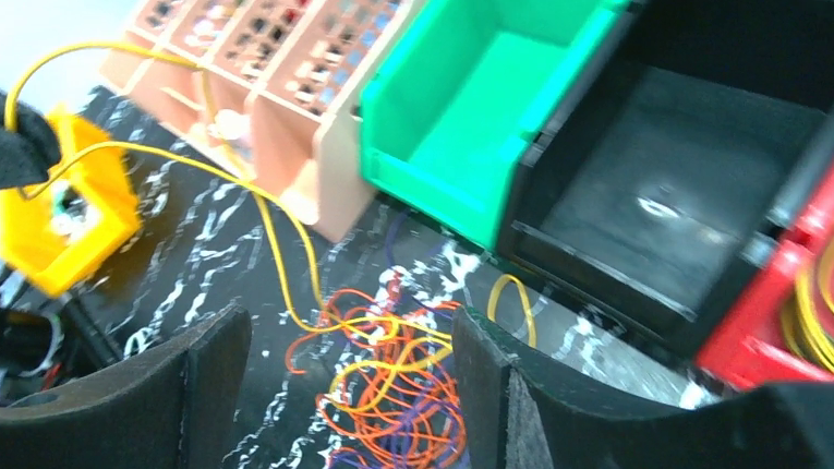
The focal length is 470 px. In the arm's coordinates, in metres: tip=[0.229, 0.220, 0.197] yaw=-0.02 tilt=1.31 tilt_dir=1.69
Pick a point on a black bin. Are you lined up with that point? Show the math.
Black bin: at (665, 183)
Spot straight below the gripper: (485, 388)
Gap right in the picture: about 0.127 m
Gap up in the picture: about 0.115 m
Picture right, in the arm's axes = (cos(yaw), sin(yaw)) = (cos(-0.02), sin(-0.02)) = (1.000, -0.020)
Picture up, in the arm's axes = (-sin(yaw), cos(yaw)) = (0.020, 1.000)
Move = gap right * picture right + gap up * picture up = 0.127 * (1.000, -0.020) + 0.115 * (0.020, 1.000) = (0.129, 0.112) m
New position = tip + move = (0.229, 0.220) + (0.129, 0.112) = (0.358, 0.332) m
Length of the move = sqrt(0.129^2 + 0.112^2) = 0.171 m
Lined up (within 0.02 m)? 0.171 >= 0.02, so no
